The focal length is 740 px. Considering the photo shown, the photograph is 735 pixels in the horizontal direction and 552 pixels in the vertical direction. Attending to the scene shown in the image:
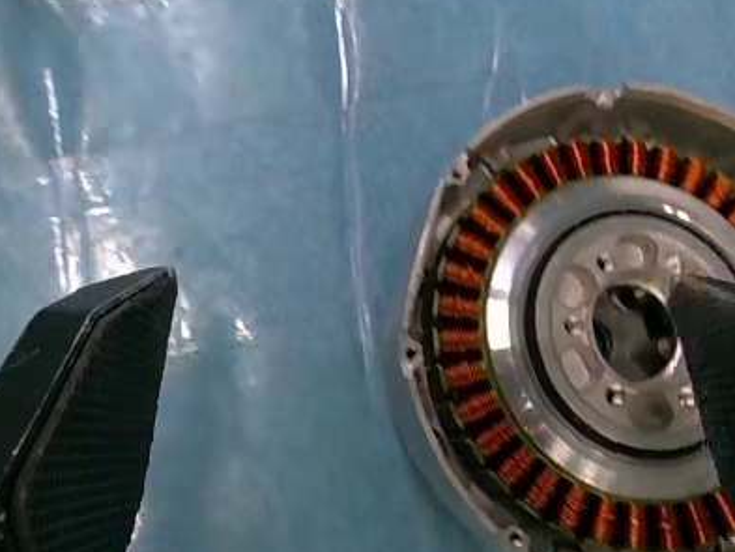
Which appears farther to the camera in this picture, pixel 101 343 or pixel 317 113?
pixel 317 113

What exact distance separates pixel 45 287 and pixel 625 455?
11.8 cm

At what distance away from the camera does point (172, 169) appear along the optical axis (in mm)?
162

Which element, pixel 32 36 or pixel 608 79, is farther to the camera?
pixel 608 79

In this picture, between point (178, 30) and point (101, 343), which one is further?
point (178, 30)

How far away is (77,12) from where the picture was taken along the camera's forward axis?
16.4 centimetres

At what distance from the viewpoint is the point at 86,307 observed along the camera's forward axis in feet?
0.263

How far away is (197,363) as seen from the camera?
155 millimetres

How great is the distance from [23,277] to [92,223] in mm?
18

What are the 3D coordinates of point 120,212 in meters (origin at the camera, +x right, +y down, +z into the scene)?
(-0.053, -0.014, 0.157)

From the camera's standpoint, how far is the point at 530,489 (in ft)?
0.452

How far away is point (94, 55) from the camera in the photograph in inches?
6.40

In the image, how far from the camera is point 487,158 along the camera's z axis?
0.147 meters

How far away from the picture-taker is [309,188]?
0.551 ft

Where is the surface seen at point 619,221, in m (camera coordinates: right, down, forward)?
(0.050, -0.011, 0.150)

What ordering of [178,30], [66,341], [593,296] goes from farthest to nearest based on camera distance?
1. [178,30]
2. [593,296]
3. [66,341]

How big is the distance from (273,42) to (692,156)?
0.096 m

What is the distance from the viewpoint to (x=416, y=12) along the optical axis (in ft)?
0.597

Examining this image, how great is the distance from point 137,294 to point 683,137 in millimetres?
118

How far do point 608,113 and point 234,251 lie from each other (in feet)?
0.274

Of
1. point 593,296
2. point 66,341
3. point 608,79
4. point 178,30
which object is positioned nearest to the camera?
point 66,341

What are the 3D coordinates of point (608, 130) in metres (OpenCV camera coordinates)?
(0.049, -0.030, 0.153)
